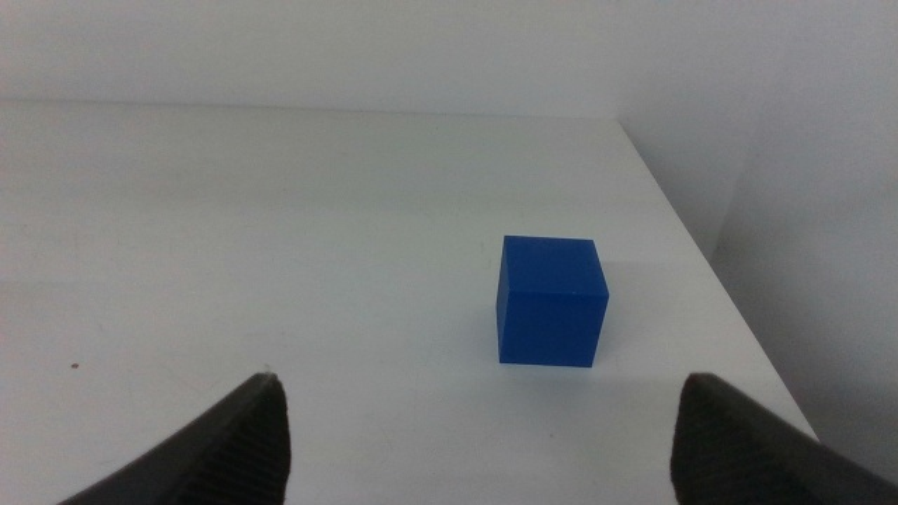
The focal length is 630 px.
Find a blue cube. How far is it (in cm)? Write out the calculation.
Location: (553, 288)
Edges: (549, 363), (555, 239)
Size in pixels = √((555 − 549)² + (363 − 239)²) = 124 px
Actual size ≈ 6.6 cm
Distance = focal length × actual size / size in pixels = 630 × 6.6 / 124 = 33.5 cm
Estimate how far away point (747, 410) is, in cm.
9.8
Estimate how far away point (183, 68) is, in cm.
58.2
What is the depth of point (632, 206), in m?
0.48
